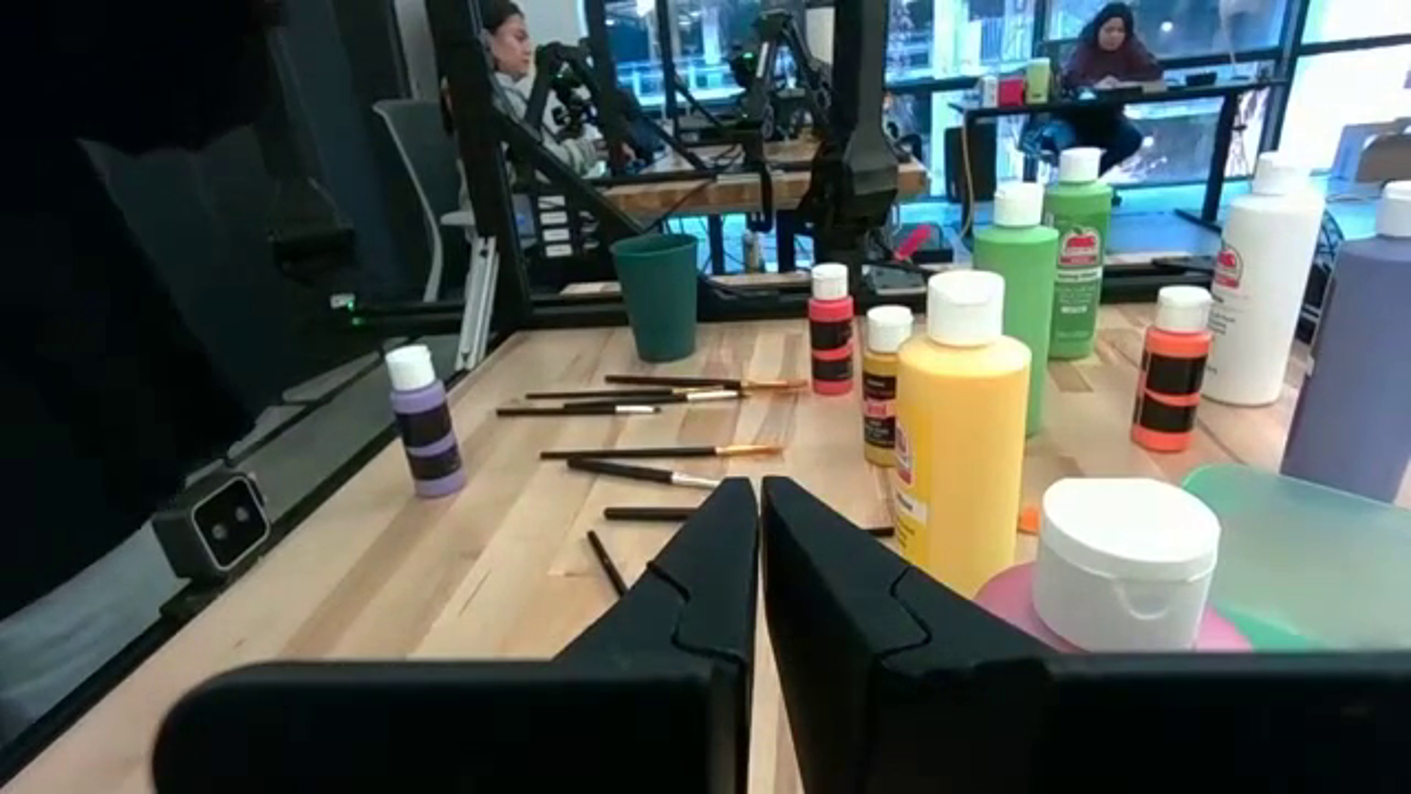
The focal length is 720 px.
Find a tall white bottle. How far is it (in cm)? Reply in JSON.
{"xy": [1275, 217], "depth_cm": 44.0}
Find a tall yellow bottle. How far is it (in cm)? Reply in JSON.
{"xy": [962, 371], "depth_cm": 25.8}
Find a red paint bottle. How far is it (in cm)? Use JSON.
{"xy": [830, 305], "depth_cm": 54.6}
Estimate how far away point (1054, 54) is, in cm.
361.4
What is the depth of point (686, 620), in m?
0.064
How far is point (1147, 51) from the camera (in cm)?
348.0
